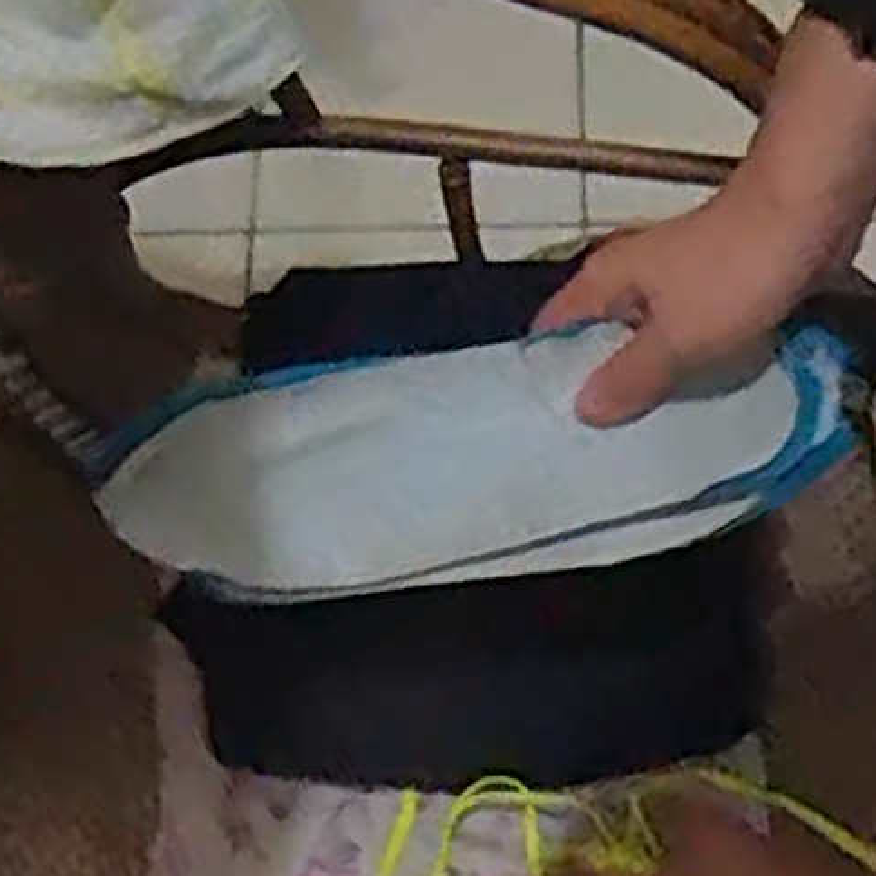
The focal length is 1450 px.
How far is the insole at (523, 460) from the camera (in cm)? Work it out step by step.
Opposite edges: (101, 518), (859, 408)
True size ≈ 27.9 cm
Apparent size = √((859 − 101)² + (518 − 408)²) = 766 px
Distance = focal length × true size ÷ apparent size = 1450 × 27.9 ÷ 766 = 52.8 cm
